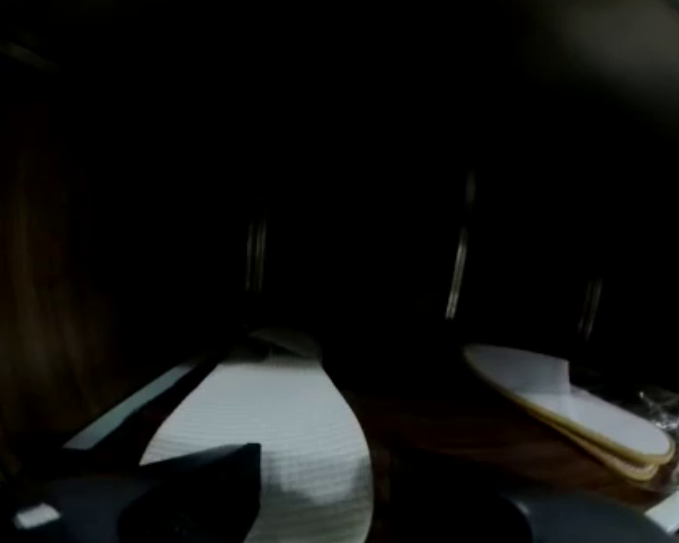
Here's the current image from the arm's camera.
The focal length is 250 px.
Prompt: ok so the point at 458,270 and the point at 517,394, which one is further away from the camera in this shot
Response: The point at 458,270

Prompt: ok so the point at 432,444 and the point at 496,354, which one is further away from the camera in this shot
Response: The point at 496,354

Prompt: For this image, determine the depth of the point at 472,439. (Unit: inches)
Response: 6.1 in

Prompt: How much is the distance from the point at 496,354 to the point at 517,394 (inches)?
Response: 2.9 in

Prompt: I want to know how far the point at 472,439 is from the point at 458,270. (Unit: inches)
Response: 12.2 in

